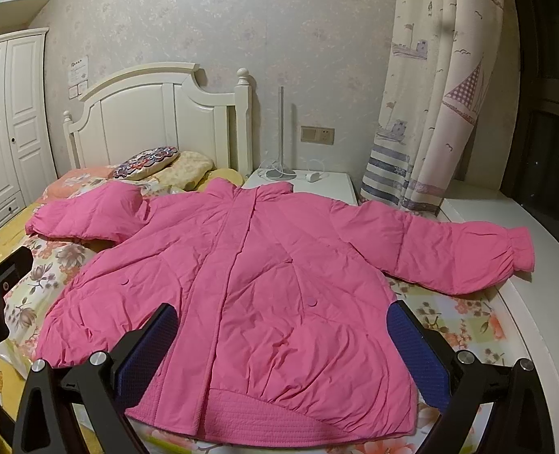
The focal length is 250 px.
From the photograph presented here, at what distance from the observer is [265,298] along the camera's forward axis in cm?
35.1

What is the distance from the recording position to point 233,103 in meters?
1.162

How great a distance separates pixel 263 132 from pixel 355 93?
1.745ft

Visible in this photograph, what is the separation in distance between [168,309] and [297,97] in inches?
50.30

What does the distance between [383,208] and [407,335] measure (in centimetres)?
49.3

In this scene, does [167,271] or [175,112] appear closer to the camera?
[167,271]

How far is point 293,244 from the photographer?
465 millimetres

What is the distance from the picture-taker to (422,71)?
695 millimetres

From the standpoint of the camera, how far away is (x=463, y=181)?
738mm

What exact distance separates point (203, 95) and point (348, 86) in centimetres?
75.6

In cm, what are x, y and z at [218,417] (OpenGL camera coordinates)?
(-6.4, -19.5, -19.6)

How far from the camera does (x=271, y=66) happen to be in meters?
1.088

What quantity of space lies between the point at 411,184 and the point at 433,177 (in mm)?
76

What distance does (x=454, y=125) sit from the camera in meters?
0.464

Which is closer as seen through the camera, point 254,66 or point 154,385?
point 154,385

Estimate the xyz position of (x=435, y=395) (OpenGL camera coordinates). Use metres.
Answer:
(0.053, -0.056, -0.058)

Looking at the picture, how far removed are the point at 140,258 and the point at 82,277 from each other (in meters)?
0.129

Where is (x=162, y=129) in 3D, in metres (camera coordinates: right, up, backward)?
(-0.690, 0.582, -1.290)

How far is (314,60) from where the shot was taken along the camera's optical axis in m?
1.043

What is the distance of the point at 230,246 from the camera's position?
1.525 feet

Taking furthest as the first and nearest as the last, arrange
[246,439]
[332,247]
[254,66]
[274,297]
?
[254,66] → [332,247] → [274,297] → [246,439]

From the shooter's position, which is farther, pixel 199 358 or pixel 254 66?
pixel 254 66

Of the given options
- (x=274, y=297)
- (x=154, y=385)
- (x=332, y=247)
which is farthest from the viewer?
(x=332, y=247)
